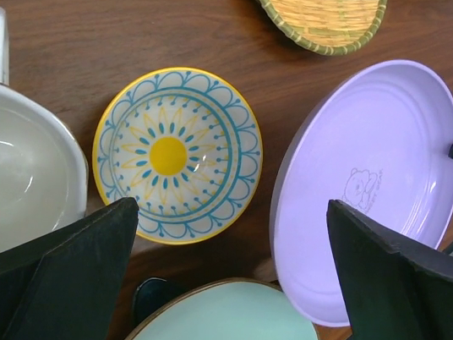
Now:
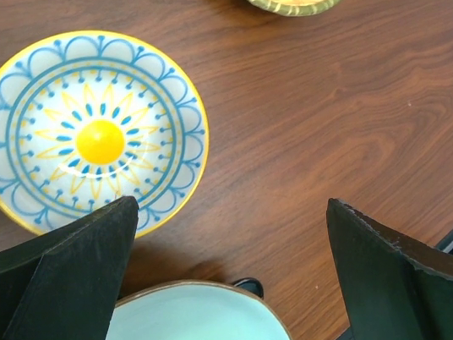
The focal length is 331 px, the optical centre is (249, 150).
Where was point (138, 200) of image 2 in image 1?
[199, 208]
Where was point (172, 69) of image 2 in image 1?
[238, 100]
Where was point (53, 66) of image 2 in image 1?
[147, 93]
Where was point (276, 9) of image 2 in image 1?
[315, 49]
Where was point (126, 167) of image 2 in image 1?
[187, 179]
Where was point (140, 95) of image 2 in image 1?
[203, 118]
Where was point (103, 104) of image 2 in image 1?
[172, 124]
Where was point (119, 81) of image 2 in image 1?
[188, 106]
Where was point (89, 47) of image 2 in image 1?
[177, 80]
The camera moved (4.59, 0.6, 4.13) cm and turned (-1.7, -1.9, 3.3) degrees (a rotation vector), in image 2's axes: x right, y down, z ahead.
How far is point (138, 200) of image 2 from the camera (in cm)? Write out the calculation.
Same point in image 1: (199, 208)
Lens distortion: small
Corrected for the turn = (199, 208) rotated by (1.7, 1.9, -3.3) degrees = (213, 200)
Shift in x = 213 − 138 = 75 px
Pixels from centre = 213 − 249 = -36 px
Depth = (focal length × move right − pixels from centre × move ahead) / shift = (331 × 4.59 − (-36) × 4.13) / 75 = (1519.29 − (-148.68)) / 75 = 1667.97 / 75 = 22.2 cm
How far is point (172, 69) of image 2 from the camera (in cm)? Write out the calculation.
Same point in image 1: (238, 100)
Lens distortion: small
Corrected for the turn = (238, 100) rotated by (1.7, 1.9, -3.3) degrees = (246, 90)
Shift in x = 246 − 172 = 74 px
Pixels from centre = 246 − 249 = -3 px
Depth = (focal length × move right − pixels from centre × move ahead) / shift = (331 × 4.59 − (-3) × 4.13) / 74 = (1519.29 − (-12.39)) / 74 = 1531.68 / 74 = 20.7 cm
